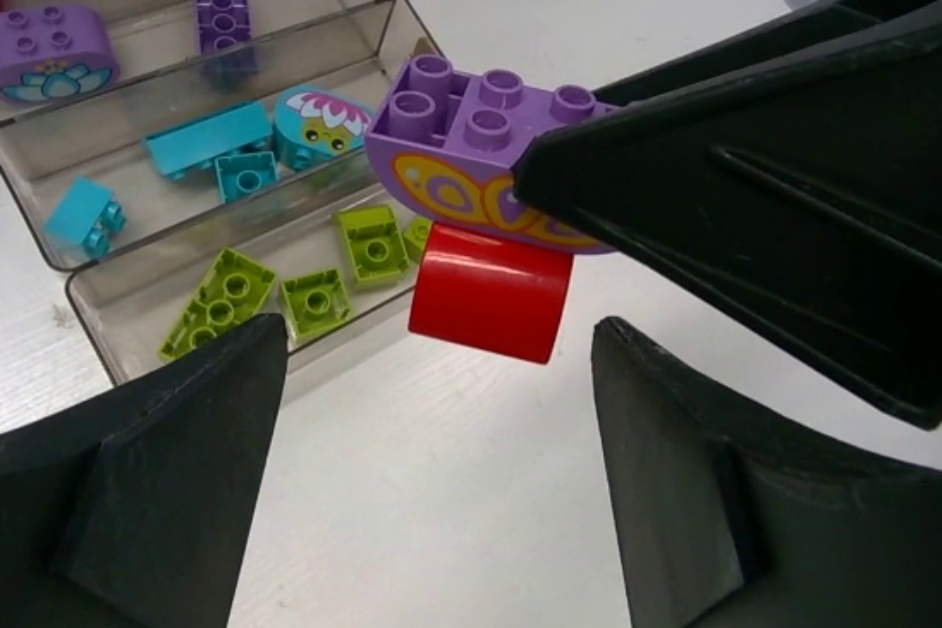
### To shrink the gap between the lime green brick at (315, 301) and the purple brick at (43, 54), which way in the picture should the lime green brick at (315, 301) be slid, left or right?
Left

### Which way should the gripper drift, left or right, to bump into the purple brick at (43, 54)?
Left

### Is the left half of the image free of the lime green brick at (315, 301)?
No

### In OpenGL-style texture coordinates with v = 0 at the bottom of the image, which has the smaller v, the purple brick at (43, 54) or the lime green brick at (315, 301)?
The lime green brick

